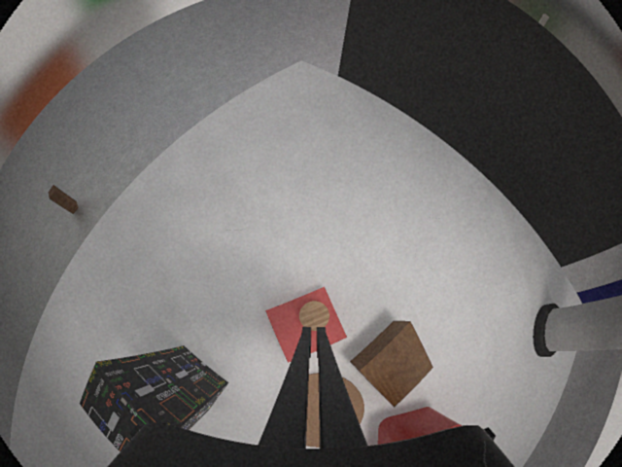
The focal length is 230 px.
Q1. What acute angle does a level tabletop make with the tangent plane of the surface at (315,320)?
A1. About 0°.

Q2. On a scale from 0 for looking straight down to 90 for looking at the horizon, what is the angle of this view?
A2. About 20°.

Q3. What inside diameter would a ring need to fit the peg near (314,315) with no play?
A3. About 2.8 centimeters.

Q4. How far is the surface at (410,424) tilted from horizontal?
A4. About 90°.

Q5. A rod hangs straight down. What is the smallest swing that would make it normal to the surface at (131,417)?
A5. About 0°.

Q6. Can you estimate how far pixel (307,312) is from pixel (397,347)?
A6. About 9.0 centimeters.

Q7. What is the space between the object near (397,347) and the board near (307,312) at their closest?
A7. About 2.4 centimeters.

